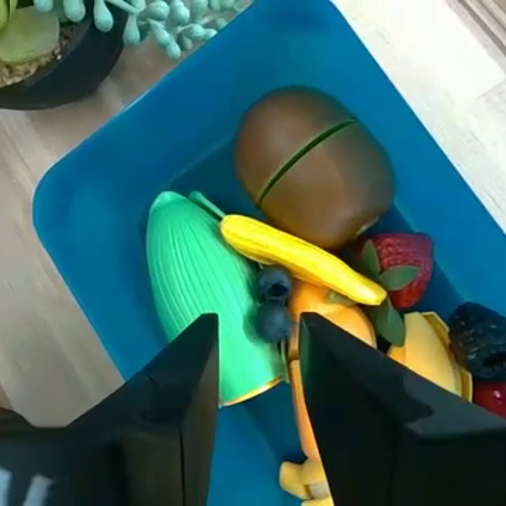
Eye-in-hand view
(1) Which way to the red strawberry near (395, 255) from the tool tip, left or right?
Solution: Right
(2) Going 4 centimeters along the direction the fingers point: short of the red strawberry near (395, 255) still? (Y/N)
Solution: Y
